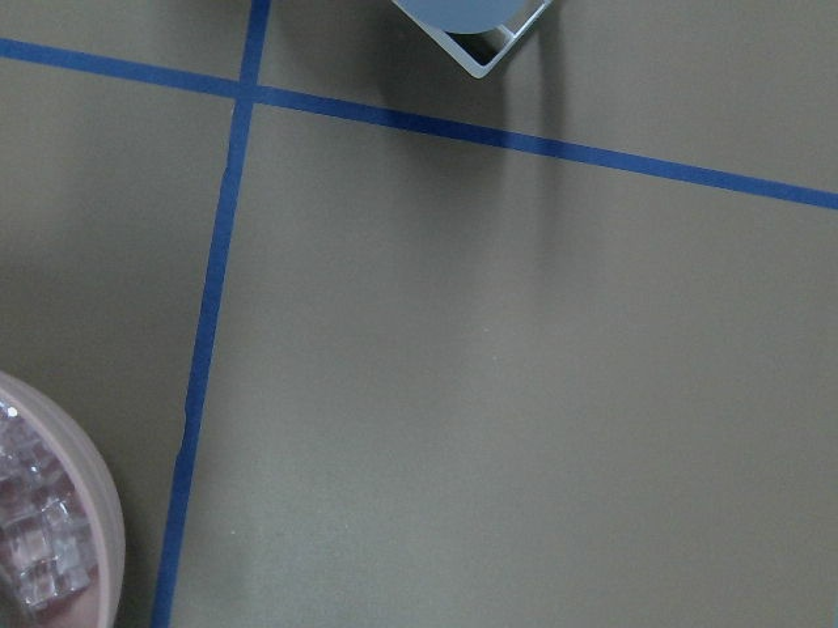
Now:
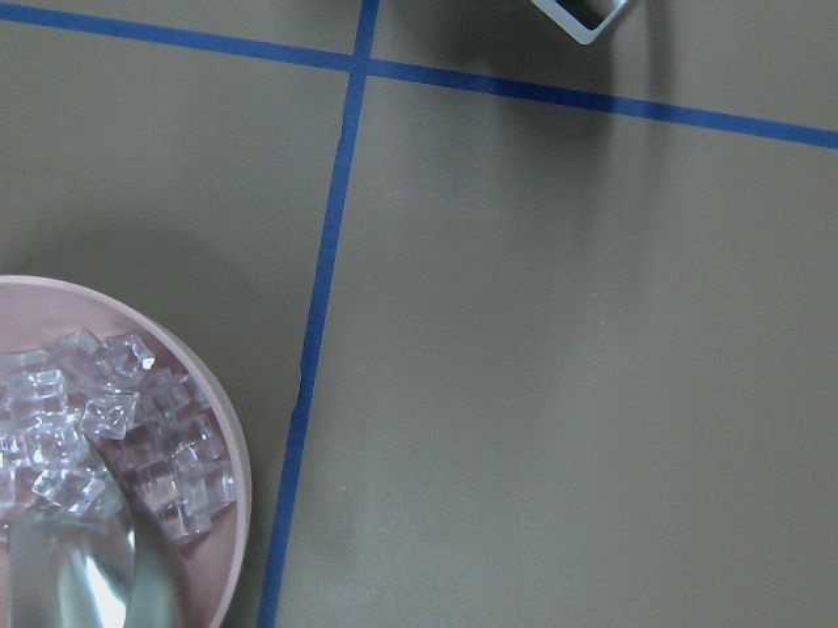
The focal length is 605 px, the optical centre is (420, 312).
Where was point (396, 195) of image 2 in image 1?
[286, 229]
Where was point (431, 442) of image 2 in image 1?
[324, 482]
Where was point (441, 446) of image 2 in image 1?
[335, 485]
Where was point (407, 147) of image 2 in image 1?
[298, 178]
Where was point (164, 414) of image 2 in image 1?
[29, 468]
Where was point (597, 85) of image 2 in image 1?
[492, 120]
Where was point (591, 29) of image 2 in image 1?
[483, 64]
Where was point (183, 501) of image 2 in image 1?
[55, 558]
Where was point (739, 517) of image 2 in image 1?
[624, 543]
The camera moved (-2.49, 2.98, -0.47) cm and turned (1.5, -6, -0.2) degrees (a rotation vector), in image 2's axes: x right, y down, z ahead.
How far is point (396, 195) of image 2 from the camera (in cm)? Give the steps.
In image 1: (286, 229)
Lens distortion: small
Without the rotation = (286, 229) rotated by (-1.5, 6, 0.2) degrees = (352, 246)
Parallax in y = 246 − 195 = 51 px
Pixels from centre = 246 − 312 = -66 px
Depth = (focal length × move down − pixels from centre × move ahead) ÷ parallax = (605 × 2.98 − (-66) × (-0.47)) ÷ 51 = (1802.9 − 31.02) ÷ 51 = 1771.88 ÷ 51 = 34.7 cm
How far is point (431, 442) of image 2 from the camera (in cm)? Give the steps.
In image 1: (324, 482)
Lens distortion: small
Without the rotation = (324, 482) rotated by (-1.5, 6, 0.2) degrees = (387, 497)
Parallax in y = 497 − 442 = 55 px
Pixels from centre = 497 − 312 = 185 px
Depth = (focal length × move down − pixels from centre × move ahead) ÷ parallax = (605 × 2.98 − 185 × (-0.47)) ÷ 55 = (1802.9 − (-86.95)) ÷ 55 = 1889.85 ÷ 55 = 34.4 cm
